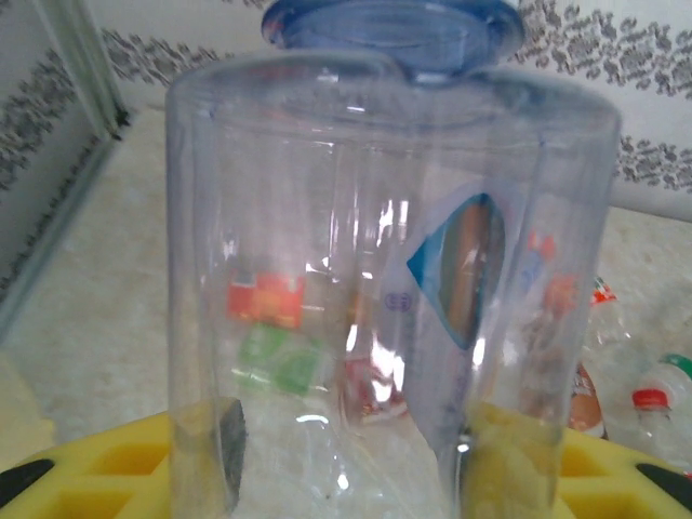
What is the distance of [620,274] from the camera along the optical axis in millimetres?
561

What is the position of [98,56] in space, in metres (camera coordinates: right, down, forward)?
(-0.308, -0.265, 0.541)

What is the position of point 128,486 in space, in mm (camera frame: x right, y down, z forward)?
(-29, 31, 58)

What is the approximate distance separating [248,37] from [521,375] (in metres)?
0.465

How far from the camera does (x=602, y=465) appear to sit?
2.49 inches

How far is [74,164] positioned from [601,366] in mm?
717

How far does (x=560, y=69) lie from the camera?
0.477 m

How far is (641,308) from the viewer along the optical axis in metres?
0.538

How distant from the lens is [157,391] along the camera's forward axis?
41.9 cm

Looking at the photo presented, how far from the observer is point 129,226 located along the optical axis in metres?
0.505

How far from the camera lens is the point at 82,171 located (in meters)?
0.578

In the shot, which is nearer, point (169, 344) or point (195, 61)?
point (169, 344)

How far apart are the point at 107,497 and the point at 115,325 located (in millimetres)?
439

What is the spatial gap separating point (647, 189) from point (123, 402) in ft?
2.377

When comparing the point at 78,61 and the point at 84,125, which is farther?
the point at 84,125

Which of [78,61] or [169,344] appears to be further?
[78,61]

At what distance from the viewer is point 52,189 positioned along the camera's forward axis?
0.537m
